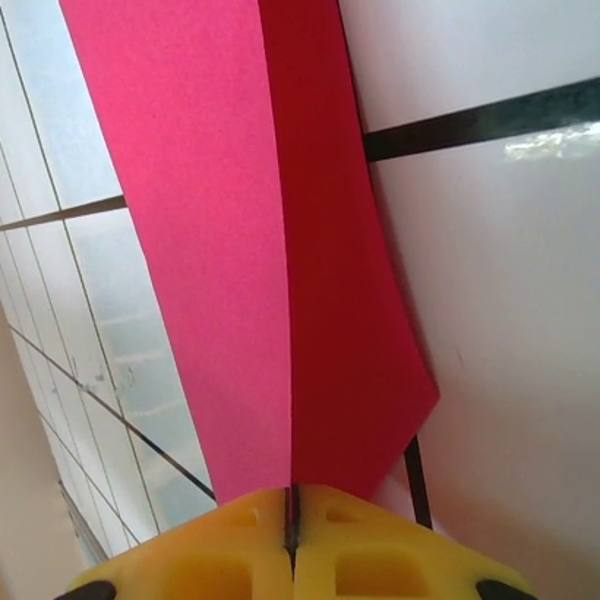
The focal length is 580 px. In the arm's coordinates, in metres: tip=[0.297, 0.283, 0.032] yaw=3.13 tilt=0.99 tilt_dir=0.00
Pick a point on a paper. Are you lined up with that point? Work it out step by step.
Paper: at (210, 212)
Going straight down, the gripper lands at: (385, 470)
Offset right in the picture: about -0.046 m
Offset up in the picture: about 0.037 m
Picture right, in the arm's axes = (cos(yaw), sin(yaw)) = (cos(3.13), sin(3.13)) = (-1.000, 0.012)
Picture up, in the arm's axes = (-sin(yaw), cos(yaw)) = (-0.012, -1.000)
Move = offset right * picture right + offset up * picture up = -0.046 * (-1.000, 0.012) + 0.037 * (-0.012, -1.000) = (0.046, -0.038) m
New position = tip + move = (0.297, 0.283) + (0.046, -0.038) = (0.343, 0.245) m
Length of the move = sqrt(0.046^2 + (-0.038)^2) = 0.060 m
Lined up (within 0.02 m)? 0.060 >= 0.02, so no
